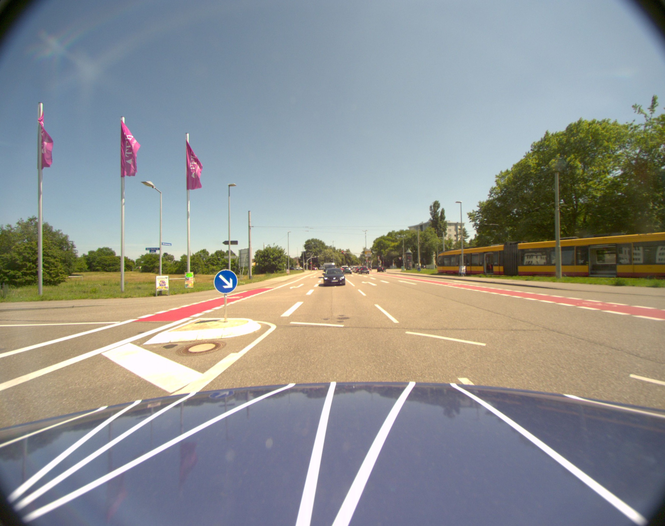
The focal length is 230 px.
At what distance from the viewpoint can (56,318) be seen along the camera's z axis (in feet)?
28.4

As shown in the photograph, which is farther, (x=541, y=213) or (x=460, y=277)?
(x=541, y=213)

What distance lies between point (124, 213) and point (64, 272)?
36.9 m

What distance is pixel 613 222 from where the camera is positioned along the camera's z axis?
24734 mm

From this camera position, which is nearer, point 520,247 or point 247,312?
point 247,312

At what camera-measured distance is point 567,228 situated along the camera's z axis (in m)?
33.2

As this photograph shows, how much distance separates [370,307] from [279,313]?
3462 mm

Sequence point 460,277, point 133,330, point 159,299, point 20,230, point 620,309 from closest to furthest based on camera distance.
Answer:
point 133,330
point 620,309
point 159,299
point 460,277
point 20,230

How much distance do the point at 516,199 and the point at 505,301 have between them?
30.1 m

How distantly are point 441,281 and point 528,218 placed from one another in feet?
71.7

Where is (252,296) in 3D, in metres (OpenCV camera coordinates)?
(-5.02, 1.87, 14.38)

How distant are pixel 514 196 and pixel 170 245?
131 ft

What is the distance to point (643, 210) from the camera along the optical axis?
24.0 m

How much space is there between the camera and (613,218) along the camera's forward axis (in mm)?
24649

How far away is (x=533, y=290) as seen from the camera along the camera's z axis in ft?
46.1

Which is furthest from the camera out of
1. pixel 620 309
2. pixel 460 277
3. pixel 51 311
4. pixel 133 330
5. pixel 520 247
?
pixel 460 277

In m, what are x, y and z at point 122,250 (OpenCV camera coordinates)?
(-14.38, -1.00, 15.90)

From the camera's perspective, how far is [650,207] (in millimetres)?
24335

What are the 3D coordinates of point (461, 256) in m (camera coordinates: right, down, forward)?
(16.29, -1.12, 29.68)

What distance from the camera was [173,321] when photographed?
7555 mm

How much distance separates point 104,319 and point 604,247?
99.3 feet

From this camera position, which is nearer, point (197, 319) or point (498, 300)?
point (197, 319)

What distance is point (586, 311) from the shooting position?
7.38m
